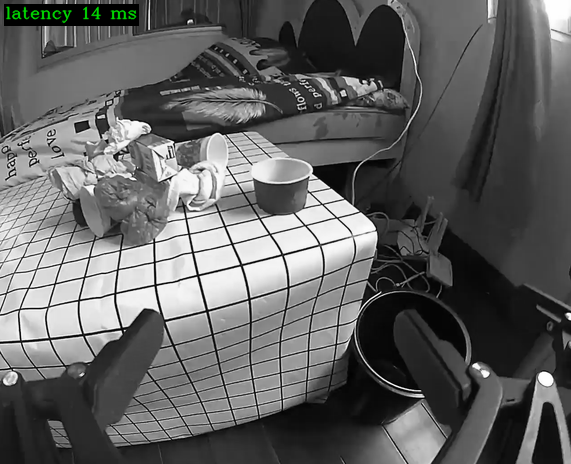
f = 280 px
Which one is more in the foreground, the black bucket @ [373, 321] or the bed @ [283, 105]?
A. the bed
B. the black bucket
B. the black bucket
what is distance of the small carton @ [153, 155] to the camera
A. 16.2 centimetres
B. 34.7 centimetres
B. 34.7 centimetres
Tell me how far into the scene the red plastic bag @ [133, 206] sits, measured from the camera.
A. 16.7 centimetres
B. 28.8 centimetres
B. 28.8 centimetres
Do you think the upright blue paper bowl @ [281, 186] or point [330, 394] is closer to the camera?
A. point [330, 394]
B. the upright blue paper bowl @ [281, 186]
B. the upright blue paper bowl @ [281, 186]
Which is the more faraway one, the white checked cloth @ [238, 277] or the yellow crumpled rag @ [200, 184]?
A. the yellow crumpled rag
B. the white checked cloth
A. the yellow crumpled rag
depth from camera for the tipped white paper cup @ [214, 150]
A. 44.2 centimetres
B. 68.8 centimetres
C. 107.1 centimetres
A. 44.2 centimetres
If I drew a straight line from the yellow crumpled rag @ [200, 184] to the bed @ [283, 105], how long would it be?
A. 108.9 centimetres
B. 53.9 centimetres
B. 53.9 centimetres
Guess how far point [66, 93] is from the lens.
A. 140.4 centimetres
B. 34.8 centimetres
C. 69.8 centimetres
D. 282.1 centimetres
A. 140.4 centimetres
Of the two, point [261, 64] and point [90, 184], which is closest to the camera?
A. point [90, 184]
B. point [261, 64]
A. point [90, 184]
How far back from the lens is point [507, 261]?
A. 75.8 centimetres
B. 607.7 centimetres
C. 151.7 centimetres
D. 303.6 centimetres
A. 75.8 centimetres
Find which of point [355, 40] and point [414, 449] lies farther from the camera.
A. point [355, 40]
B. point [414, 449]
A. point [355, 40]
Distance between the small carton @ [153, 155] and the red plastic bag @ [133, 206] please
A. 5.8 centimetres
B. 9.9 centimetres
B. 9.9 centimetres
